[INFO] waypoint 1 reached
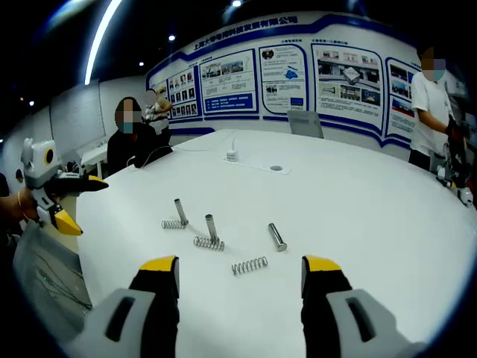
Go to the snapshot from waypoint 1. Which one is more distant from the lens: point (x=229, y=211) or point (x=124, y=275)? point (x=229, y=211)
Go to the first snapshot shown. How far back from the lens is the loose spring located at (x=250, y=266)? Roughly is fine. 21 centimeters
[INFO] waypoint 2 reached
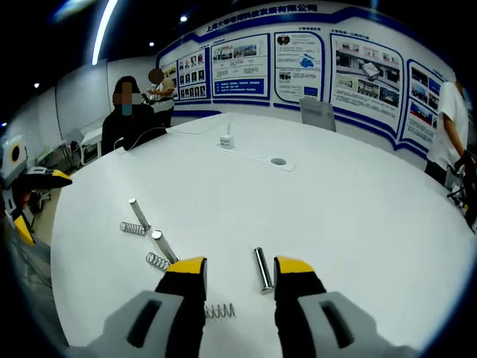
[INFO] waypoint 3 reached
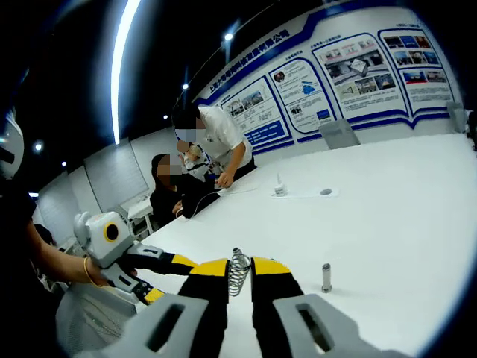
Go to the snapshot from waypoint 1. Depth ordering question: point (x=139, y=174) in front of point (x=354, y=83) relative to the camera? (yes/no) yes
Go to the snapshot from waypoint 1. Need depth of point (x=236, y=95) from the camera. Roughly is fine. 224 centimeters
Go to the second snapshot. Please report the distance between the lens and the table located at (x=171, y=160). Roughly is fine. 42 centimeters
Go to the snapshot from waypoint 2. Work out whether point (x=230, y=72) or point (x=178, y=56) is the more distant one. point (x=178, y=56)
